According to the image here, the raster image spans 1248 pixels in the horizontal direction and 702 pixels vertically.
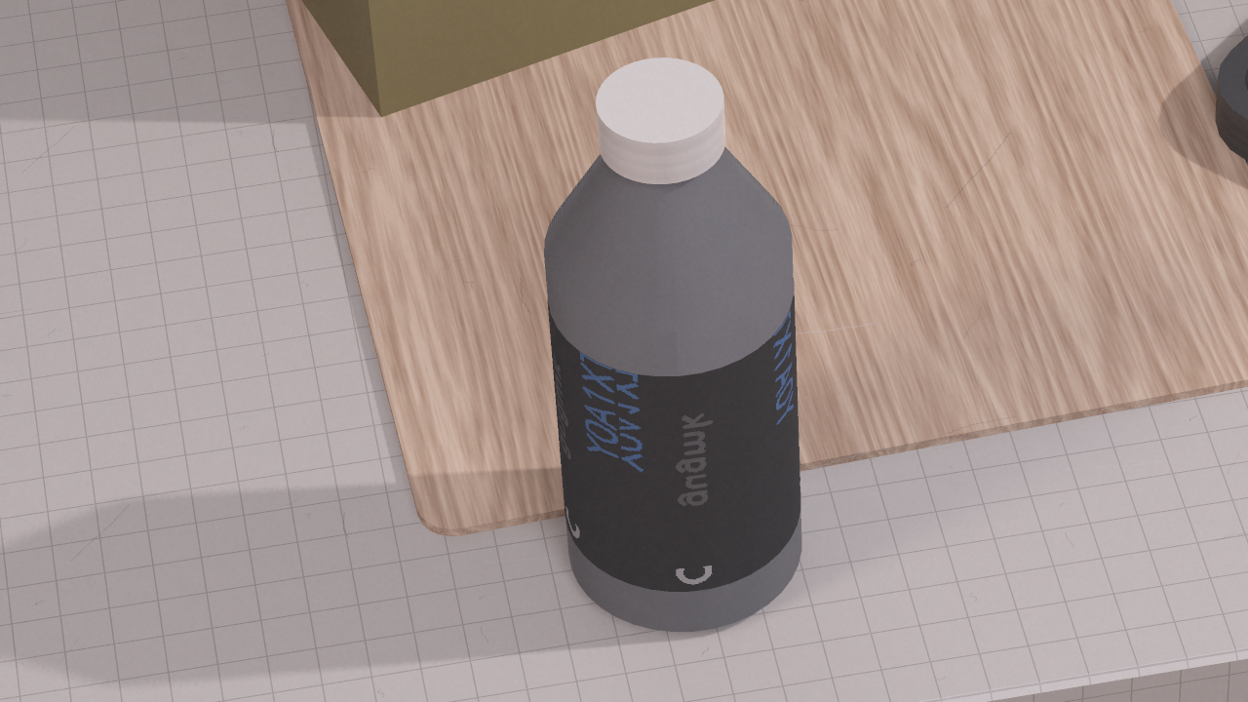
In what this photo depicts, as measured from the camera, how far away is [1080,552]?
1.235m

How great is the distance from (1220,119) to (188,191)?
286 millimetres

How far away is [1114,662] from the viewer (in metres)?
1.208

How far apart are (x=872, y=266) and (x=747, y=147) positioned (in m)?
0.059

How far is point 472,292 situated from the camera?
1.310 metres

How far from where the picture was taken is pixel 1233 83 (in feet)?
4.373

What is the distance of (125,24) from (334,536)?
0.217 meters

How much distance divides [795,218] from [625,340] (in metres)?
0.184

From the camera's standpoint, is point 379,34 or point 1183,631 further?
point 379,34

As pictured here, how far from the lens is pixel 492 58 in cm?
136.7

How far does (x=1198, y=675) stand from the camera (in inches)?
47.67

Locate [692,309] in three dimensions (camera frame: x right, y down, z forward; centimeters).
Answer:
(1.6, -1.0, 114.3)

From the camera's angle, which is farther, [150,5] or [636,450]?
[150,5]

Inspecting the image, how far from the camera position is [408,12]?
4.401 feet

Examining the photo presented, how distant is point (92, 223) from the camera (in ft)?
4.399

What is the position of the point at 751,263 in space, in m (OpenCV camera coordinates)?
(0.030, -0.021, 1.148)

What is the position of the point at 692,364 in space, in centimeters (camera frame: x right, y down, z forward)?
(1.6, 0.3, 115.3)

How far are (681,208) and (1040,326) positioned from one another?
0.604ft

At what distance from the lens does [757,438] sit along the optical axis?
3.872 ft

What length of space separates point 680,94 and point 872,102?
0.230m
